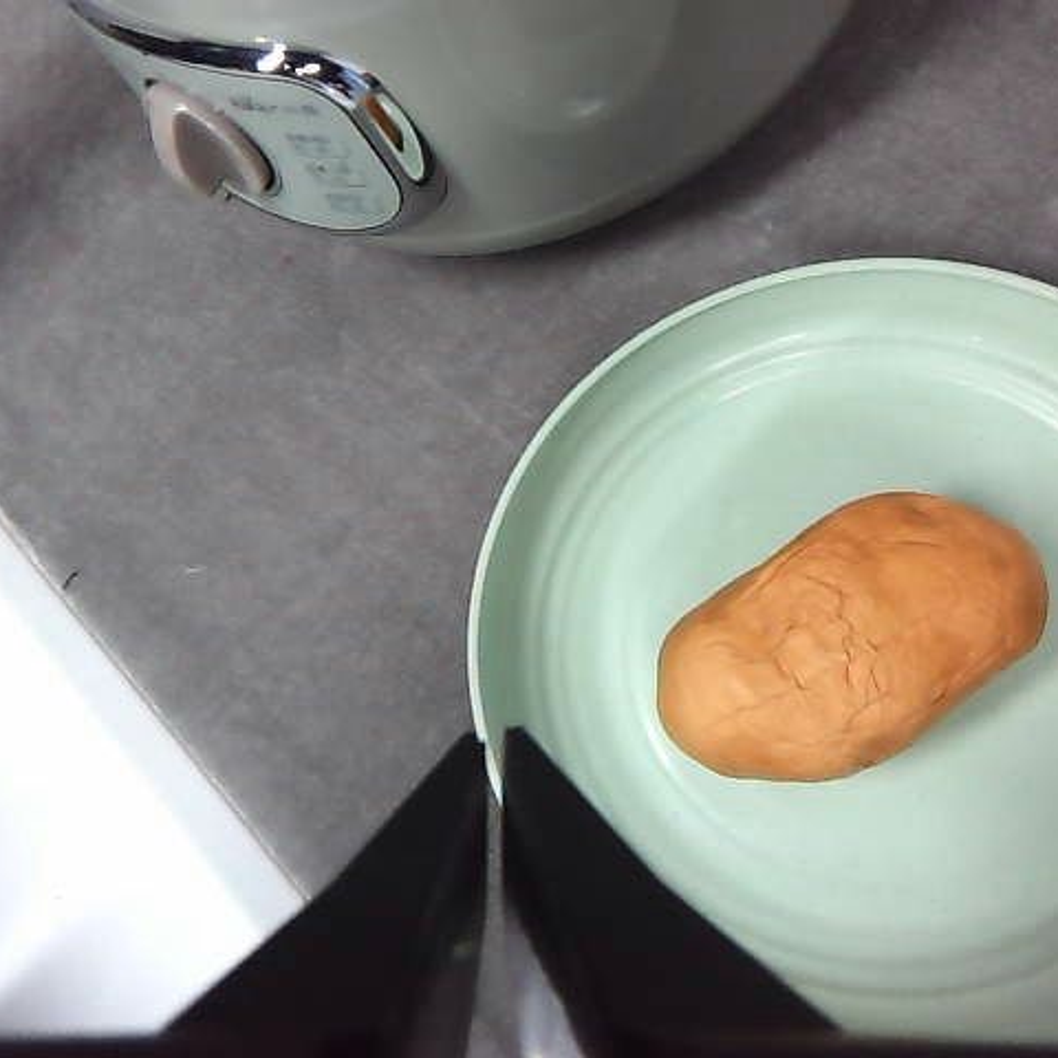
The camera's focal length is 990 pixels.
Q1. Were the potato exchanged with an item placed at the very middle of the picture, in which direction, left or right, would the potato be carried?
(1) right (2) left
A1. 2

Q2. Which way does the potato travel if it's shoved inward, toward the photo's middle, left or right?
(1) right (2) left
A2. 2

